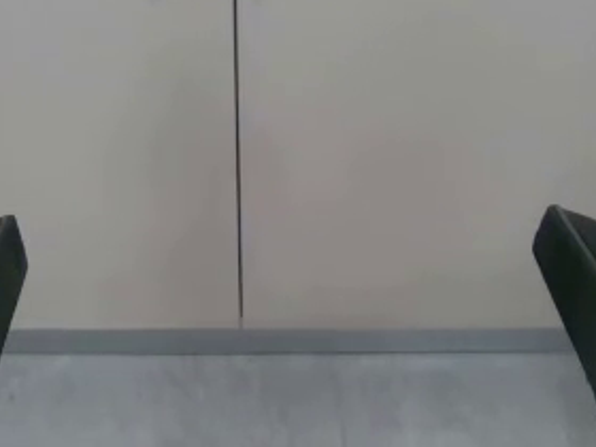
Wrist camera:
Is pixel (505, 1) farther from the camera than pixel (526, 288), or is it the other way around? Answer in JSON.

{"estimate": "pixel (526, 288)"}

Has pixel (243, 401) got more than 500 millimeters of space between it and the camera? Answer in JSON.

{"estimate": true}

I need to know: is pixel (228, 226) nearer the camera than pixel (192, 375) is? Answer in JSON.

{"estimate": true}

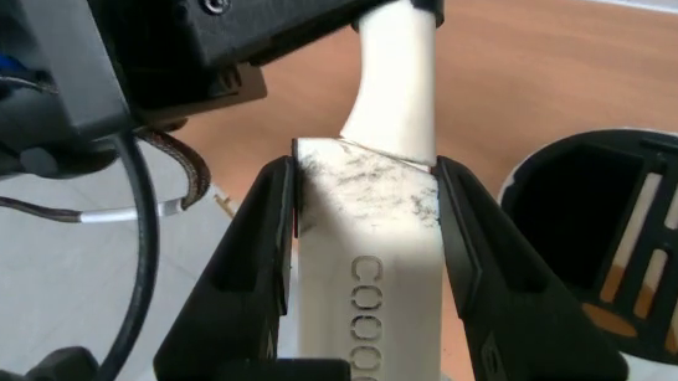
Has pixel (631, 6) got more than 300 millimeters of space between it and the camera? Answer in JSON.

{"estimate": true}

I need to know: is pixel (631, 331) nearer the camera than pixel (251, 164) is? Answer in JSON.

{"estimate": true}

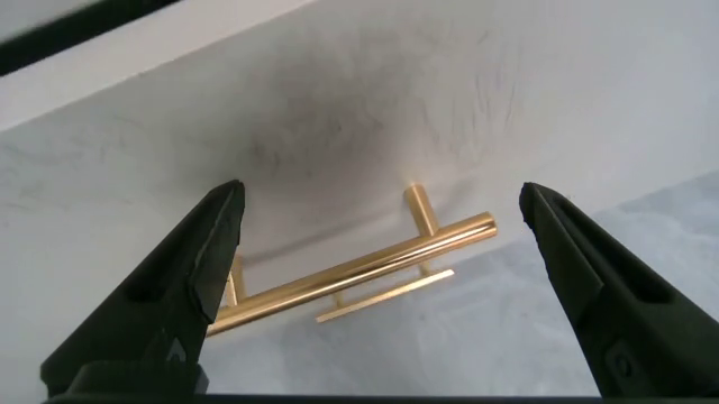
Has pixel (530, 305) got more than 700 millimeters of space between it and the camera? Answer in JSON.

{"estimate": false}

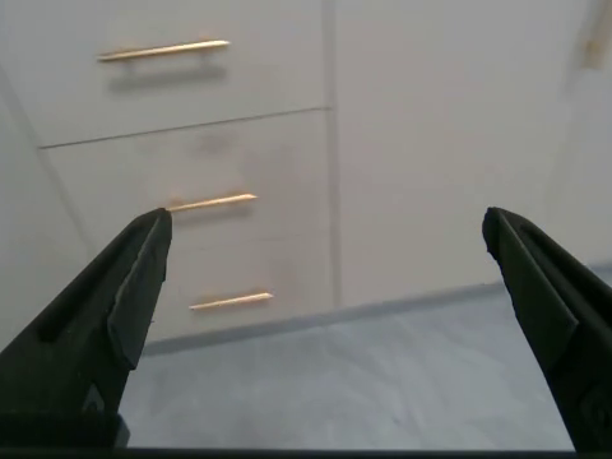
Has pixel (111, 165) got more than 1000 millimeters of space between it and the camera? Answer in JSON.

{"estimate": false}

